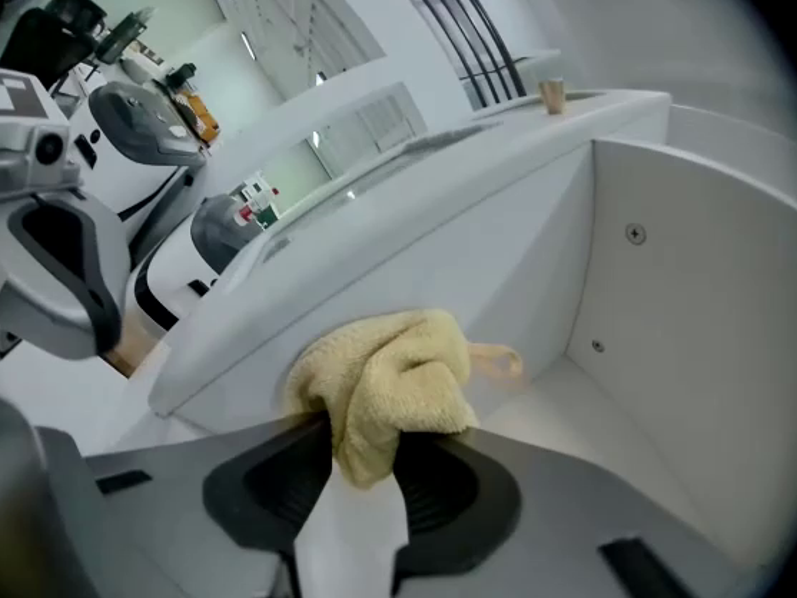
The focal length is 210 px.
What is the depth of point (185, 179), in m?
0.83
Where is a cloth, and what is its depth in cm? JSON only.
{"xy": [389, 376], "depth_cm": 7.5}
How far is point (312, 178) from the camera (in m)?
4.66
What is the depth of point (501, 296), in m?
0.11
